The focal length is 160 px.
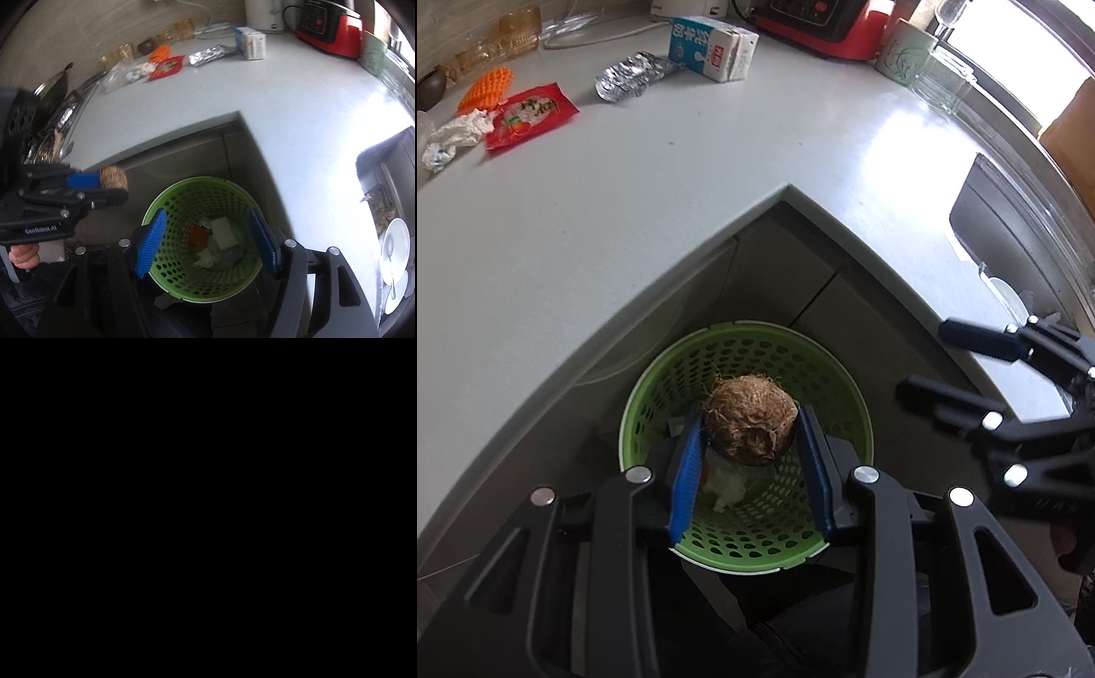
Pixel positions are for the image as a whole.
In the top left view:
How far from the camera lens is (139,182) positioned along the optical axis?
0.329 metres

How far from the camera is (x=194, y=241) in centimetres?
50.1

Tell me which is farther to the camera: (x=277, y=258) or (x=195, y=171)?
(x=195, y=171)

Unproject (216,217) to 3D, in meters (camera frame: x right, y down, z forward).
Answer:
(0.032, 0.157, 0.526)

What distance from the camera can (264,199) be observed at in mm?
274

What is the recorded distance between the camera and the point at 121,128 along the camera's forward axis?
0.257 m

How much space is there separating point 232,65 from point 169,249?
479mm

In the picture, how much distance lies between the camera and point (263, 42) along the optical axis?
9.41 inches

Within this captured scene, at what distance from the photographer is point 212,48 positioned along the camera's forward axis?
0.318 metres

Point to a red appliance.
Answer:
(329, 36)

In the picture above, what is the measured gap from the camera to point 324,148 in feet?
0.505

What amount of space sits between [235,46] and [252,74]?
0.188 metres

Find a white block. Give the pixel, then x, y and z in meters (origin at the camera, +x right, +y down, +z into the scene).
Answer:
(224, 232), at (0.056, 0.202, 0.495)

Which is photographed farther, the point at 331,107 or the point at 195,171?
the point at 195,171

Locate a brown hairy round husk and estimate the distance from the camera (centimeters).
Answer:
[113, 178], 13.5 centimeters

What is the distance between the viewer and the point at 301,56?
10.71 inches

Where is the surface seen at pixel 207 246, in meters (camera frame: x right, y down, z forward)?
(0.002, 0.252, 0.489)

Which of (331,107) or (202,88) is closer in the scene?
(331,107)

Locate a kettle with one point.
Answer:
(264, 13)

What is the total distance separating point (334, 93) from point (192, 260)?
589 millimetres

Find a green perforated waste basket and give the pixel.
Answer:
[233, 192]

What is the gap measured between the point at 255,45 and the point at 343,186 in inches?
12.08
